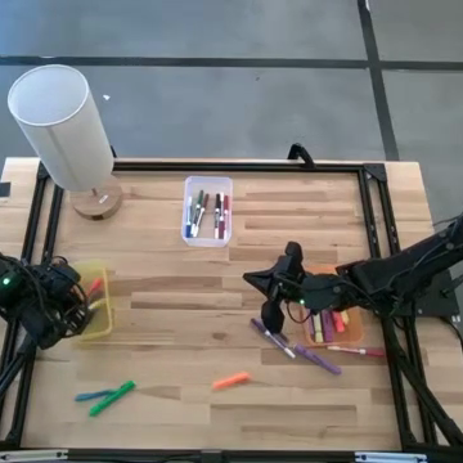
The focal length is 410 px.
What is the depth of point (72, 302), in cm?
85.6
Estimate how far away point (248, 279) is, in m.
0.853
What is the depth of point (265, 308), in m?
0.775
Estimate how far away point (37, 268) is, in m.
0.893
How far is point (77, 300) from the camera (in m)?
0.875
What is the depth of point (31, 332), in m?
0.730
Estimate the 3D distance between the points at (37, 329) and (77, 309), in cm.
12.7
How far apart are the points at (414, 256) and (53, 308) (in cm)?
69.2
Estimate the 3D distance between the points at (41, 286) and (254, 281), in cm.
42.8
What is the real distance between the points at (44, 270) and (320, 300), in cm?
58.0
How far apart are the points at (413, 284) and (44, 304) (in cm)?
75.7
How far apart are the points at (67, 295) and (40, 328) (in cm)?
13.8
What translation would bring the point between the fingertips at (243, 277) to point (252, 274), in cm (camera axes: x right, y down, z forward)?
1.7, -0.7, -1.3
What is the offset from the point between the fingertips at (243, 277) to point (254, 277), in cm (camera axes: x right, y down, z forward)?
2.0, -0.1, -1.3
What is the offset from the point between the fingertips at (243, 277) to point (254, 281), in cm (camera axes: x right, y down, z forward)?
1.9, 0.5, -2.6
